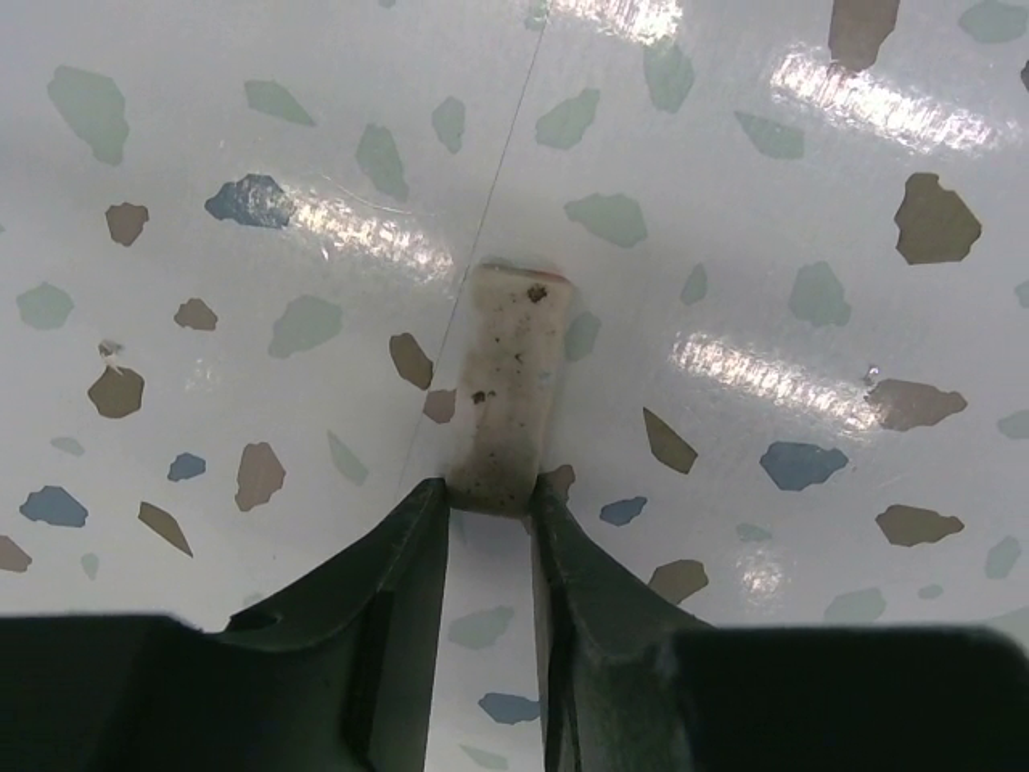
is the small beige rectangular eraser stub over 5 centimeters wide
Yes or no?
no

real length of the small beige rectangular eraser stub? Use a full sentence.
The object referred to as the small beige rectangular eraser stub is roughly 5.5 centimeters long.

